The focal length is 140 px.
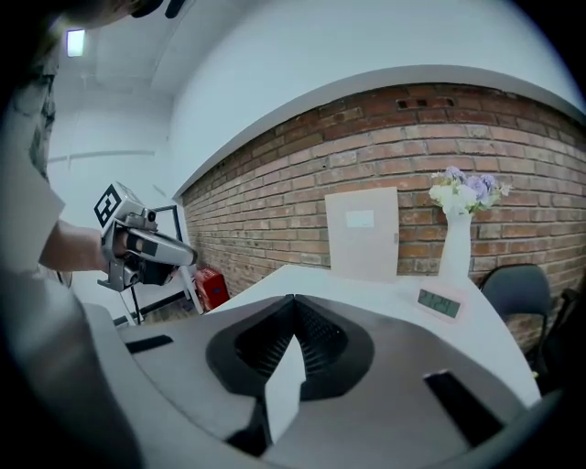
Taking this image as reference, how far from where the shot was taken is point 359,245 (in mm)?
458

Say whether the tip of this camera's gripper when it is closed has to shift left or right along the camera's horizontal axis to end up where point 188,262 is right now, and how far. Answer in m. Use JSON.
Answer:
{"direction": "left", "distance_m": 0.139}

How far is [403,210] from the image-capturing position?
411 millimetres

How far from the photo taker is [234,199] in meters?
0.91

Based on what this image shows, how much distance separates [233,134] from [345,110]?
546 mm

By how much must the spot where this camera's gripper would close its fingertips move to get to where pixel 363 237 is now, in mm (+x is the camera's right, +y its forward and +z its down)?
(245, 338, -26)

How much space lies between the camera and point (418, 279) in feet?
1.26

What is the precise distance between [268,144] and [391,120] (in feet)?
1.90

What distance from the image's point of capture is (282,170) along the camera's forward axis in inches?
25.80

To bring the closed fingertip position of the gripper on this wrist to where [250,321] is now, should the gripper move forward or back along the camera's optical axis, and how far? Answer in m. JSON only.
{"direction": "back", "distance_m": 0.041}

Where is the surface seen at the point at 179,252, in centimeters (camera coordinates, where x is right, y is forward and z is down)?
(-15.3, 15.3, 3.0)

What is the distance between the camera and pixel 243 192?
0.85 meters

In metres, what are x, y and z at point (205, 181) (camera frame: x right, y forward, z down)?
(-0.826, 1.125, -0.446)

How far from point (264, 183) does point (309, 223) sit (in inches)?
13.40

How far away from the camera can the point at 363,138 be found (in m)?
0.43

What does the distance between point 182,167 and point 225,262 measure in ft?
3.42

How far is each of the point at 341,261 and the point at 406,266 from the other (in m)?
0.26

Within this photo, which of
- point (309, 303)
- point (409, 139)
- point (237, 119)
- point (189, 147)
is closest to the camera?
point (309, 303)

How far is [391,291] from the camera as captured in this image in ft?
1.22

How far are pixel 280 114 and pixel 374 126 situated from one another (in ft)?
1.24

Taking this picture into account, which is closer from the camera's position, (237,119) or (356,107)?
(356,107)

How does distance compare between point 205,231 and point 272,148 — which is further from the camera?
point 205,231

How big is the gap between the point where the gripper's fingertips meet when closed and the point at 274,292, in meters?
0.42

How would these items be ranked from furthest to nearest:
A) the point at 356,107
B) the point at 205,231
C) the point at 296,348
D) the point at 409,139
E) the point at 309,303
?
the point at 205,231 > the point at 356,107 > the point at 409,139 > the point at 296,348 > the point at 309,303

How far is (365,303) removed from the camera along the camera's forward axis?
1.162 ft

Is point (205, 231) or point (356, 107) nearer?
point (356, 107)

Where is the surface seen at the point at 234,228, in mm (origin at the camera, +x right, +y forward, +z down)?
(-433, 963, -9)
